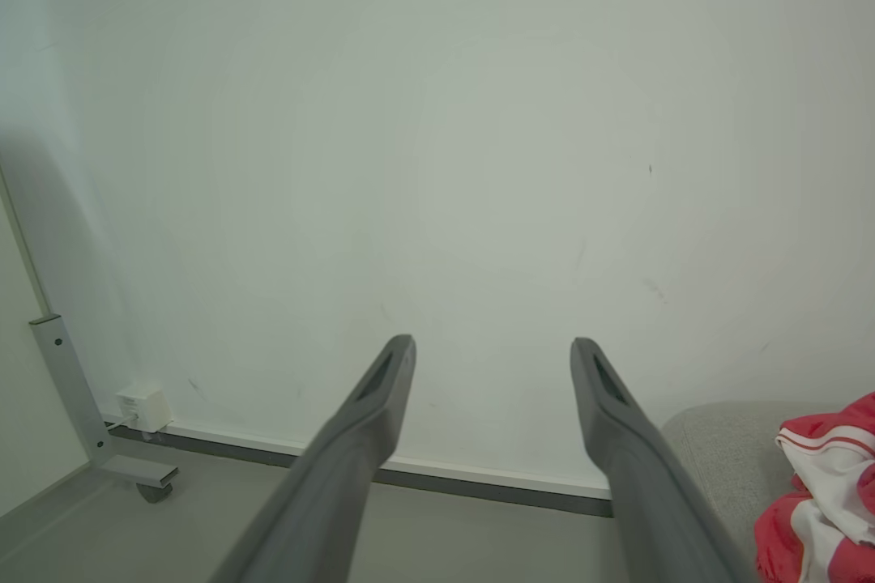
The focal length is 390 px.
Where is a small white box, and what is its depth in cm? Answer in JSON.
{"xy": [140, 399], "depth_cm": 81.9}
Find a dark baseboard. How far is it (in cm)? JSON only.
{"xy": [580, 504], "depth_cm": 71.0}
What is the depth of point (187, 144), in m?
0.640
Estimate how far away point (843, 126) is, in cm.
44.2
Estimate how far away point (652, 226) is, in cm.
53.2
